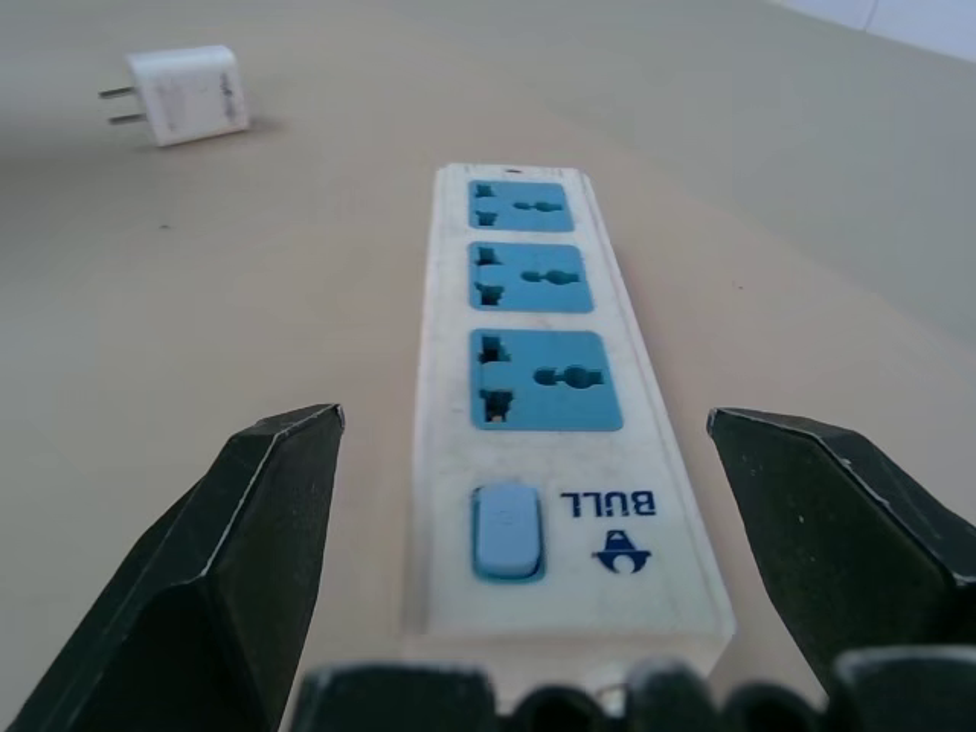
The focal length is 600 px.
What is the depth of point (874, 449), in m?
0.07
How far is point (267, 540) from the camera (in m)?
0.07
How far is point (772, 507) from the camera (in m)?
0.09
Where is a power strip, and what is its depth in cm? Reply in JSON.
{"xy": [565, 560], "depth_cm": 10.1}
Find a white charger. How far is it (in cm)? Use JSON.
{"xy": [188, 90], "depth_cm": 27.1}
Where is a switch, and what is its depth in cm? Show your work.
Position in the image: (507, 507)
Endpoints: (475, 532), (540, 532)
Size in the image = 540 - 475 = 65 px
Physical size ≈ 1.1 cm
Depth = focal length × physical size / size in the image = 600 × 1.1 / 65 = 10.2 cm
